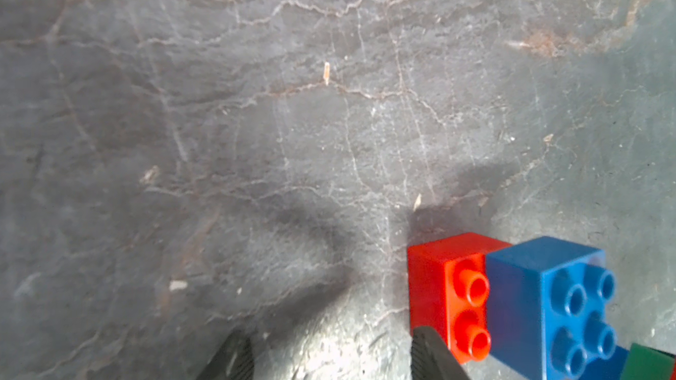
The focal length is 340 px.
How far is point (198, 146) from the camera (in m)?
0.091
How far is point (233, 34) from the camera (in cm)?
9.5
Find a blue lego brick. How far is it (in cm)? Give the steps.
Position in the image: (554, 283)
Edges: (486, 313), (604, 312)
Span in pixels = sqrt((604 - 486)**2 + (313 - 312)**2) = 118 px
Actual span ~ 3.7 cm
Depth = focal length * actual span / span in pixels = 340 * 3.7 / 118 = 10.7 cm
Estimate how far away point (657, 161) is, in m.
0.198
